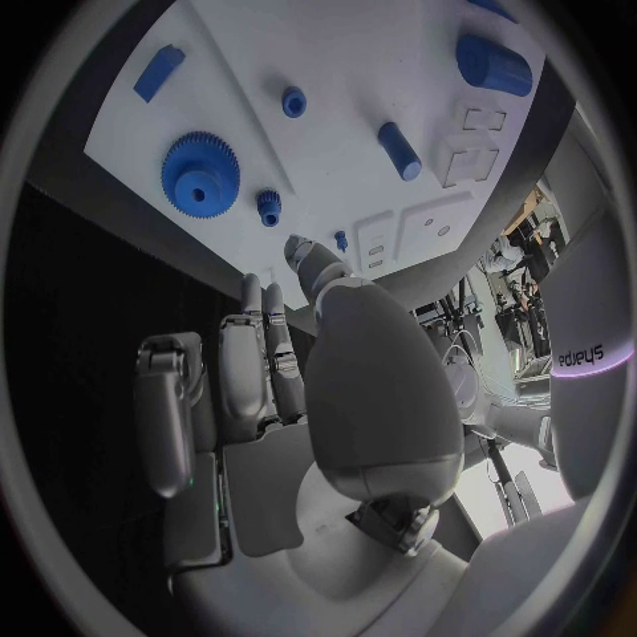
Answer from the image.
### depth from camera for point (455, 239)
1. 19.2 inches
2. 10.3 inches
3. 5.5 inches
2

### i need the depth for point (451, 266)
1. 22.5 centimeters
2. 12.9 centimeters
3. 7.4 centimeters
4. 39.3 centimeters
4

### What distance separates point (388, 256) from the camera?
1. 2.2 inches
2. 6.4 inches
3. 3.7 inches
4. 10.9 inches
4

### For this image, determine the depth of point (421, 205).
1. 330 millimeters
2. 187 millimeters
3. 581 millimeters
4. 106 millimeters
2

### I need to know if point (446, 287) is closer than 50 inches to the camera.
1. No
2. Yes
2

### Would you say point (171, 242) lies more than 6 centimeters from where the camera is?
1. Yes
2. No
1

